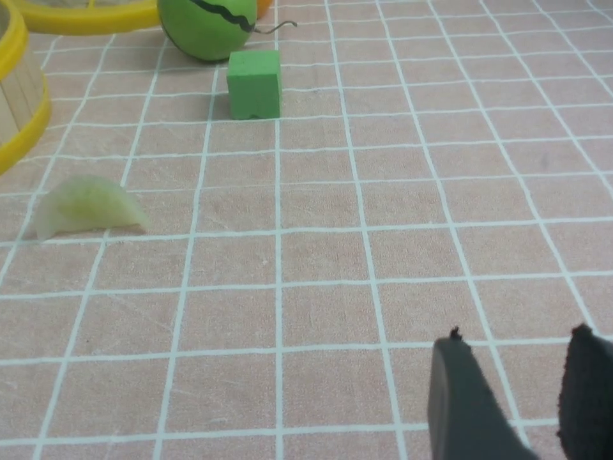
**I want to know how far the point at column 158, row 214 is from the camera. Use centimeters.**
34.1 centimeters

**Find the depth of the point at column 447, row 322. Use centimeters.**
28.2 centimeters

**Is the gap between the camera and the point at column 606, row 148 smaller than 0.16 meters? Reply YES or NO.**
NO

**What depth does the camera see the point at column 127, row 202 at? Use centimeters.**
33.5 centimeters

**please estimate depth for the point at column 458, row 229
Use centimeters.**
33.0 centimeters

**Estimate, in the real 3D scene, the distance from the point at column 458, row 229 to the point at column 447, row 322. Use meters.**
0.068 meters

